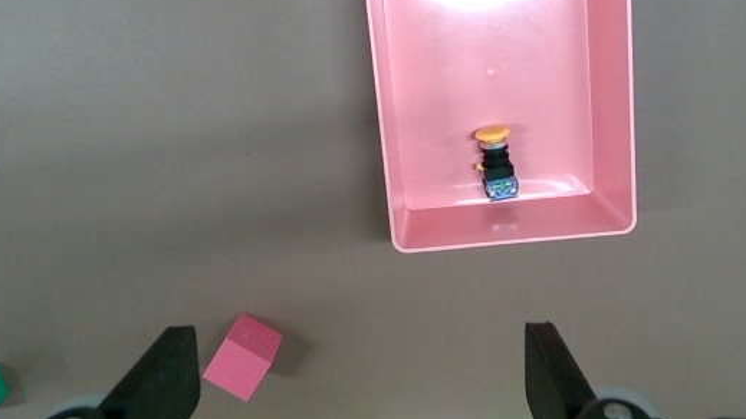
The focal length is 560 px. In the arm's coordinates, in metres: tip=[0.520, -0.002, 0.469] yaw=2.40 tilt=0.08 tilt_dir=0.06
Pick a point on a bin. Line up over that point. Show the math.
Bin: pixel (624, 72)
Where the gripper would land: (408, 109)
Offset right in the image: about 0.209 m
Offset up in the image: about 0.046 m
Image right, in the arm's axes = (cos(yaw), sin(yaw)) = (cos(2.40), sin(2.40)) = (-0.737, 0.675)
Image up, in the arm's axes = (-sin(yaw), cos(yaw)) = (-0.675, -0.737)
Move = offset right * image right + offset up * image up = 0.209 * (-0.737, 0.675) + 0.046 * (-0.675, -0.737) = (-0.185, 0.107) m
Target = tip + move = (0.520, -0.002) + (-0.185, 0.107) = (0.335, 0.105) m
Length of the move = sqrt((-0.185)^2 + 0.107^2) = 0.214 m
Lined up to begin with (within 0.02 m)? 0.214 >= 0.02, so no
